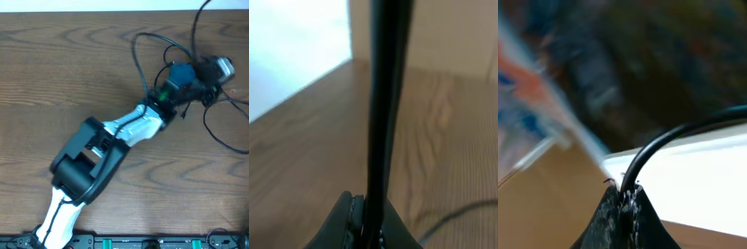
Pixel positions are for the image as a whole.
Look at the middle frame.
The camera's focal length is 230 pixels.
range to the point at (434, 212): 28.2 centimeters
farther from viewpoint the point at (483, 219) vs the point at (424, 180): the point at (424, 180)
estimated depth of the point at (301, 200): 29.1 centimeters
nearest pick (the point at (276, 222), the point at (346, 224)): the point at (346, 224)
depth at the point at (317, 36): 55.8 centimeters
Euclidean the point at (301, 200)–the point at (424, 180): 17.2 centimeters
